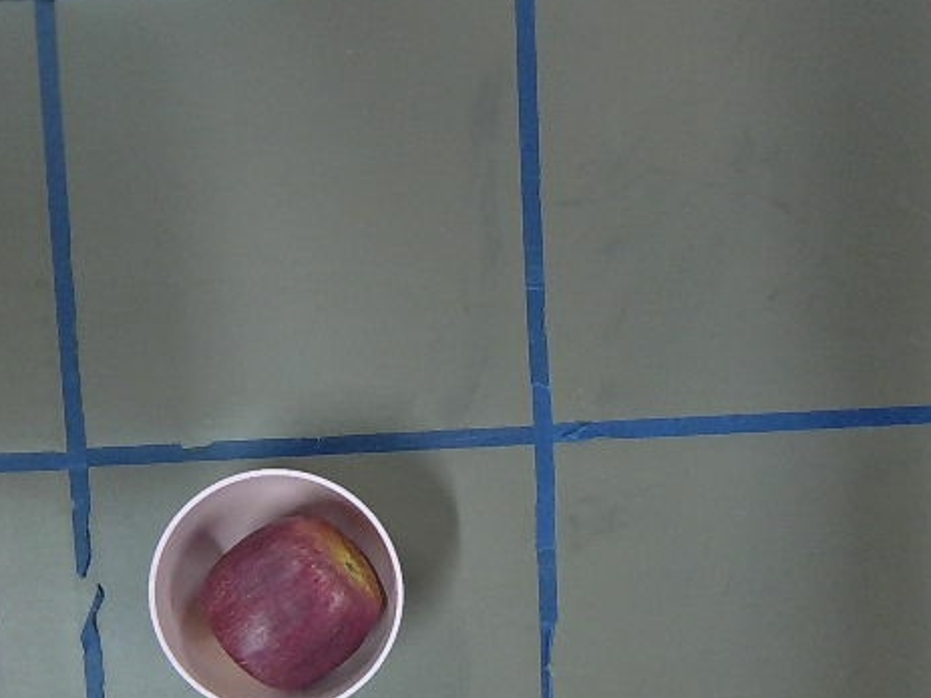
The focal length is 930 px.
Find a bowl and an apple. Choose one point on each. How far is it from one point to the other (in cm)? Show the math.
Bowl: at (252, 499), depth ≈ 48.7 cm
Apple: at (292, 600), depth ≈ 45.3 cm
Offset in the image plane ≈ 5.4 cm
Depth offset = 48.7 - 45.3 = 3.4 cm
Distance = √(offset in the image plane² + depth offset²) = √(5.4² + 3.4²) = 6.4 cm
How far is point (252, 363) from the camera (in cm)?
49.0
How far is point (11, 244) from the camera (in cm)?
48.0
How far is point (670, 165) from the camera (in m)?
0.49
